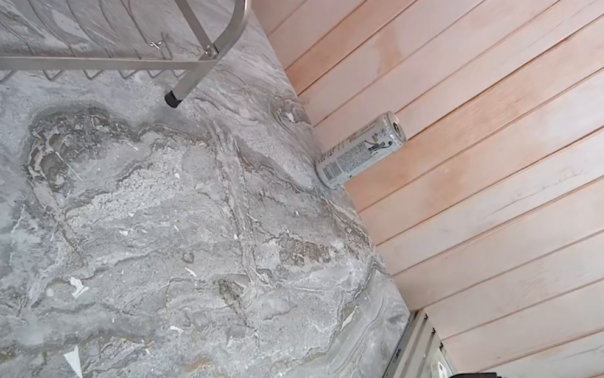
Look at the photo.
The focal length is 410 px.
which of the drink can seen at [361, 149] and the spot at [63, 130] does the camera see from farther away
Answer in a sentence.
The more distant is the drink can seen at [361, 149].
closer to camera: the spot at [492, 210] or the spot at [361, 370]? Answer in a sentence.
The spot at [361, 370] is the nearer one.
How far off is the spot at [206, 96] from whoever took this picture? Tell me briefly.
Roughly 534 mm from the viewpoint.
Between the spot at [145, 245] and the spot at [578, 192], which is nearer the lens? Answer in a sentence.
The spot at [145, 245] is closer to the camera.
dist the spot at [492, 210] to the drink can seen at [361, 149]? Tell me briefly.
276 mm or so.
Depth estimate for the spot at [575, 142], please. Tell me briefly.
Depth: 653 mm.
how far the spot at [575, 142] from the spot at [63, 130]
Tell me briefly.
Best guess: 709 mm.
how far the spot at [206, 96] from the spot at [361, 370]
Answer in a sentence.
I'd say 387 mm.
